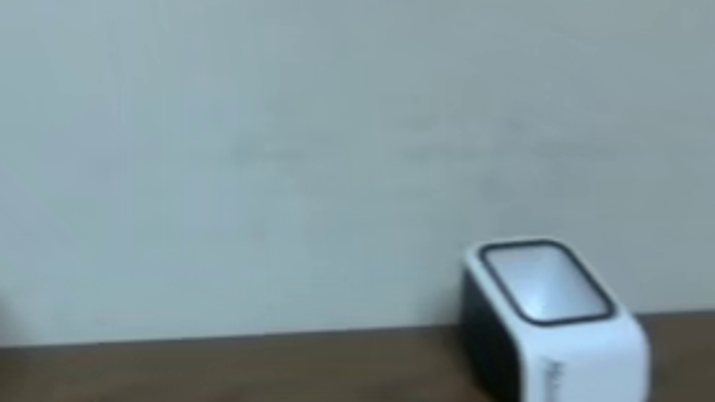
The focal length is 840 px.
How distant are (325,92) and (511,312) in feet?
0.664

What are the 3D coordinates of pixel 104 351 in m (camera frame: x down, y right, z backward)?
(0.112, -0.188, -0.607)

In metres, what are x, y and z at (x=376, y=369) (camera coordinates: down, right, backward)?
(0.121, 0.013, -0.603)

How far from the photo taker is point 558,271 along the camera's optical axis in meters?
0.586

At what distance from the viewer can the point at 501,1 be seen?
2.039 ft

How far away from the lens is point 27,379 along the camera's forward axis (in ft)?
1.844

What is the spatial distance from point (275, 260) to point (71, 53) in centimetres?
21.0

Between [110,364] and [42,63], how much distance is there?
21.7 centimetres

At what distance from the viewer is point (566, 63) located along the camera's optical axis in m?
0.646

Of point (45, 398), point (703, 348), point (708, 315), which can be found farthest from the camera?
point (708, 315)

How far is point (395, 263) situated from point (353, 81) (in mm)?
145

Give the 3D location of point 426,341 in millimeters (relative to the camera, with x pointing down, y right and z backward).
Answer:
(108, 51, -655)

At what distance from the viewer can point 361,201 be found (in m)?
0.636

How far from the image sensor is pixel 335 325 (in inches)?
25.92

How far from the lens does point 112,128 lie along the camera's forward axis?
57.8 cm

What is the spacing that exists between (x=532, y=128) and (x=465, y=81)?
2.61 inches

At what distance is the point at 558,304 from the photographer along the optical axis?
0.559m

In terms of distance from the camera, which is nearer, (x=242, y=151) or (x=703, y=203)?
(x=242, y=151)

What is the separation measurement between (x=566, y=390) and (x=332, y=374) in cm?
15.8

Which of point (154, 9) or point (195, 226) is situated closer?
point (154, 9)

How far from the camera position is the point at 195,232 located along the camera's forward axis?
2.006 ft

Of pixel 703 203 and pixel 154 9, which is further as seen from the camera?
pixel 703 203

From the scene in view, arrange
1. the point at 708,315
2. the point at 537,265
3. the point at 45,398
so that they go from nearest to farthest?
1. the point at 45,398
2. the point at 537,265
3. the point at 708,315
